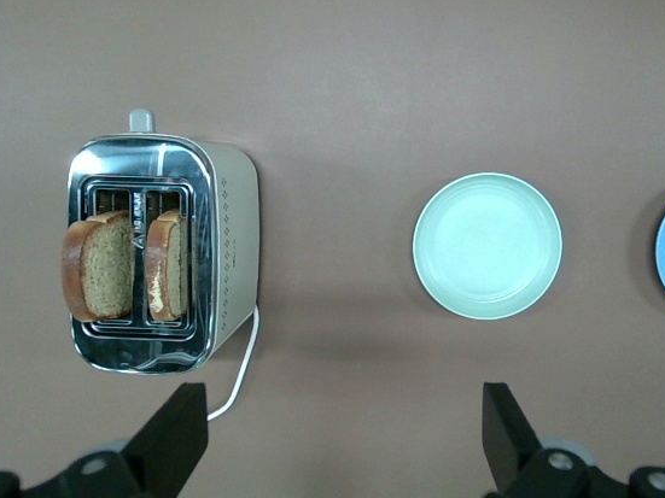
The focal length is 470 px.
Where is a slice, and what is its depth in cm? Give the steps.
Pixel: (97, 268)
Edges: (97, 215), (97, 320)
Span in the image = 320 - 215 = 105 px
Real span: about 10.2 cm
Distance = focal length * real span / span in the image = 470 * 10.2 / 105 = 45.7 cm
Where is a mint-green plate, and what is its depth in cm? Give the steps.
Pixel: (488, 235)
Edges: (413, 245), (561, 245)
Span in the image = 561 - 413 = 148 px
Real span: about 20.0 cm
Distance = focal length * real span / span in the image = 470 * 20.0 / 148 = 63.5 cm
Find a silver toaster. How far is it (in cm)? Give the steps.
Pixel: (145, 173)
Edges: (163, 134), (163, 373)
Span in the image = 373 - 134 = 239 px
Real span: about 24.6 cm
Distance = focal length * real span / span in the image = 470 * 24.6 / 239 = 48.4 cm
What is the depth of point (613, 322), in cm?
65.1
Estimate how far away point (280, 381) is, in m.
0.670
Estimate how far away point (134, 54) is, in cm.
63.4
